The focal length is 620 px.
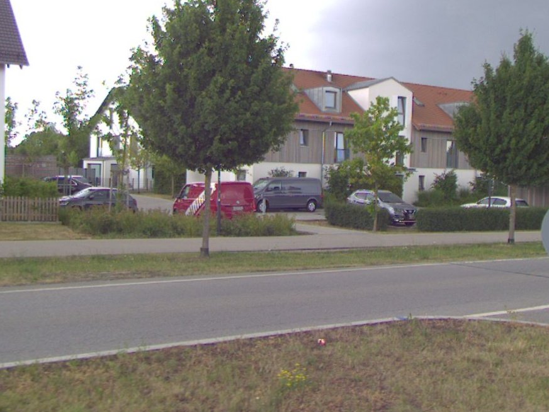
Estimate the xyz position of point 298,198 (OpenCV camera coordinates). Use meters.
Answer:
(1.36, -0.42, 36.88)

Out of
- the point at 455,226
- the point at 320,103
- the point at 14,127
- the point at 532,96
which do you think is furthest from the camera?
the point at 14,127

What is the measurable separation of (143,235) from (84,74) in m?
15.8

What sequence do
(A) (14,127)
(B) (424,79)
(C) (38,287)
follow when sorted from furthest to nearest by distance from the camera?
(B) (424,79), (A) (14,127), (C) (38,287)

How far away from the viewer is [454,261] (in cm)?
1244

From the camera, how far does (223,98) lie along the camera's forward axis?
1339cm

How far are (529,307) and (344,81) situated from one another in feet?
140

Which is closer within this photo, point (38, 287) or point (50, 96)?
point (38, 287)

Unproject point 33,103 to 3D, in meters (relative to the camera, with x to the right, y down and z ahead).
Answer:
(-15.86, -6.49, 39.56)

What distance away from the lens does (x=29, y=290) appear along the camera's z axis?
26.5 ft

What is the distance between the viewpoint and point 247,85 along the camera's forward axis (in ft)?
45.7

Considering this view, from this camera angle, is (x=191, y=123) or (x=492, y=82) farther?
(x=492, y=82)

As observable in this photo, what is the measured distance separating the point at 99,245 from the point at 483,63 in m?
14.3

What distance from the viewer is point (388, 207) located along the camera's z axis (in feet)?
100

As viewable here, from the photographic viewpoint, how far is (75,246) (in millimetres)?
15615

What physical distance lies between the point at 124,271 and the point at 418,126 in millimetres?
42135

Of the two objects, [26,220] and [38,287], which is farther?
[26,220]

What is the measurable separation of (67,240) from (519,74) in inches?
597

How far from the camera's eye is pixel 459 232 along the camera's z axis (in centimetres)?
2481

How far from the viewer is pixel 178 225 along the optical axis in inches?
856

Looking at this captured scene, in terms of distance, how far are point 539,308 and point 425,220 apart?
1991 centimetres

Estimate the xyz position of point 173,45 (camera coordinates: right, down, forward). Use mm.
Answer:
(-2328, -3544, 14014)

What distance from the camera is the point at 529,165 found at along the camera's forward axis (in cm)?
2087
